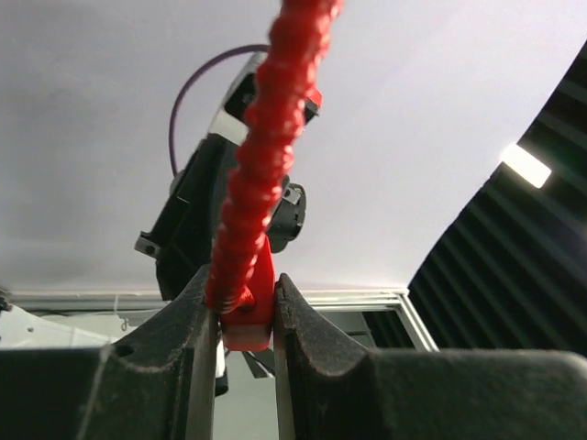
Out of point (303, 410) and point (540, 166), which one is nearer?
point (303, 410)

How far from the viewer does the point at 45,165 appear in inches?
23.82

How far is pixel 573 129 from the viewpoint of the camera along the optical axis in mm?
2147

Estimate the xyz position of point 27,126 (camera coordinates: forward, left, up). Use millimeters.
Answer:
(559, 402, 141)

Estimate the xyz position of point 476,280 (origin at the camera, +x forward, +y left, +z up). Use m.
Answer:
(2.570, -1.125, -0.379)

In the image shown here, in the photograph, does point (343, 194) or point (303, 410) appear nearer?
point (303, 410)

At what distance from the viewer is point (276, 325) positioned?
0.12 m

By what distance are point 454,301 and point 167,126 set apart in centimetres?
256.7

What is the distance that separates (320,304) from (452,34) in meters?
0.59

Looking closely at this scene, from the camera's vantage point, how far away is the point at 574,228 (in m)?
2.04

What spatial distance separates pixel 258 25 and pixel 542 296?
224.3 centimetres

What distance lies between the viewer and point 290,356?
0.09 metres

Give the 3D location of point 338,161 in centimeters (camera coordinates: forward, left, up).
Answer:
(71.2, -7.8, 10.2)

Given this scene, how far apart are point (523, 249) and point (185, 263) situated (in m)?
2.50

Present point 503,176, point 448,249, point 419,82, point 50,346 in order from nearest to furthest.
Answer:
1. point 50,346
2. point 419,82
3. point 503,176
4. point 448,249

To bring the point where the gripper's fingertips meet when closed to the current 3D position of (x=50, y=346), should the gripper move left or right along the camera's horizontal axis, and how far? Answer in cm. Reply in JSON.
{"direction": "left", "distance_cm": 26.6}

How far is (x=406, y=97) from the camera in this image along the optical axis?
0.66 metres

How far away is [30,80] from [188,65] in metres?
0.22

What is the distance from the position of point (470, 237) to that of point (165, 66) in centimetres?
247.1

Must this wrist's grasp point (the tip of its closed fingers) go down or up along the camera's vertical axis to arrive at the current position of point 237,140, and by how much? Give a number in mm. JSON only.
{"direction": "up", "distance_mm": 71}

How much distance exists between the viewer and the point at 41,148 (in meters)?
0.59

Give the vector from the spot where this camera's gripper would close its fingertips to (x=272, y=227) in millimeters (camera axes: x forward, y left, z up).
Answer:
(215, 2, 12)

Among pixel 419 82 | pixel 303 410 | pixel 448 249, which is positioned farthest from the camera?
pixel 448 249

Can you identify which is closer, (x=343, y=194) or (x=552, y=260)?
(x=343, y=194)

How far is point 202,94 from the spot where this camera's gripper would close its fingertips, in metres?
0.51

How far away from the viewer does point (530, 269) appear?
2.29 meters

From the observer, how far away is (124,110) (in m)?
0.58
